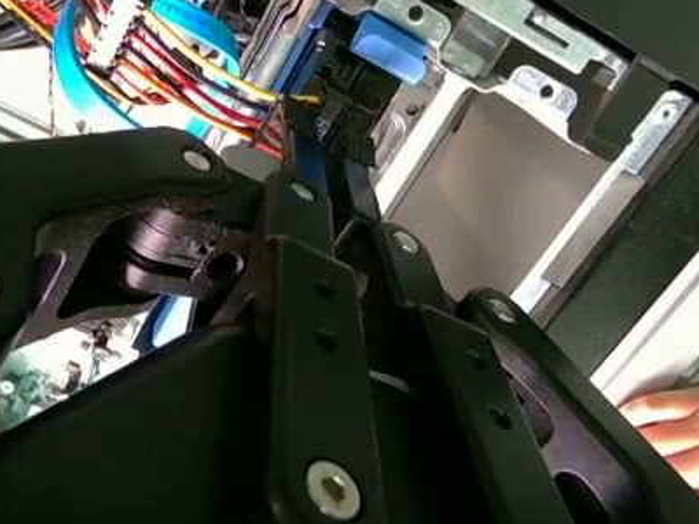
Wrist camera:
Out of pixel x=554, y=496 and pixel x=124, y=126, closest to the camera is pixel x=554, y=496.
From where the picture was taken, pixel x=156, y=512 is about 0.064 meters away.
The 3D distance between pixel x=352, y=320 and pixel x=156, y=512 comes to 0.036 meters.
Taking pixel x=324, y=189 as the reference, pixel x=682, y=442 is farther away by 0.273 meters.
The distance of pixel x=124, y=126 from pixel x=554, y=496 is about 0.108 meters.
The photo places pixel x=214, y=339 at a depth of 0.087 meters.
Looking through the camera, pixel x=352, y=320 is about 0.091 meters away.
